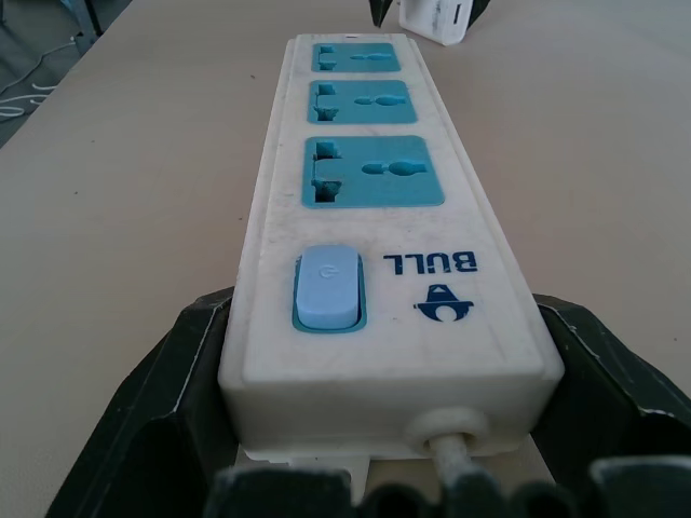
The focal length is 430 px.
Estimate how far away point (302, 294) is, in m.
0.071
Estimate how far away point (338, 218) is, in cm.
9.2
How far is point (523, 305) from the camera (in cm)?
7.4
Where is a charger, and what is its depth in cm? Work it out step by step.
Location: (437, 21)
Edge pixels: (400, 23), (469, 23)
Apparent size = 469 - 400 = 69 px
True size ≈ 4.6 cm
Distance = focal length · true size / apparent size = 430 · 4.6 / 69 = 28.7 cm
